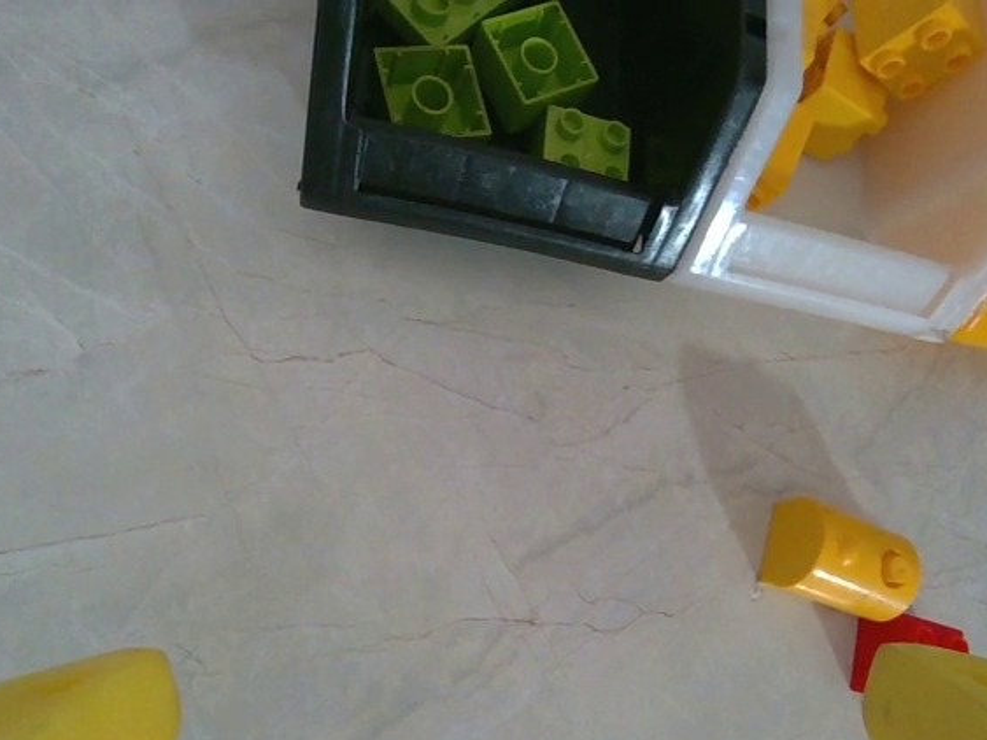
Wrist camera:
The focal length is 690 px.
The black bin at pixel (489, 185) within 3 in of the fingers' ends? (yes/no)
no

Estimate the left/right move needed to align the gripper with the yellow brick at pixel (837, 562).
right by 4.3 in

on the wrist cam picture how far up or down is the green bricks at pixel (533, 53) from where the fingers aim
up by 3.3 in

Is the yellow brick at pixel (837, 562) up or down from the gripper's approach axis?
down

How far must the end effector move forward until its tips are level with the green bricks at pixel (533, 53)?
around 7.9 in

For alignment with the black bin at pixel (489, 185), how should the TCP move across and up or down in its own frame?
left by 0.3 in, up by 1.8 in

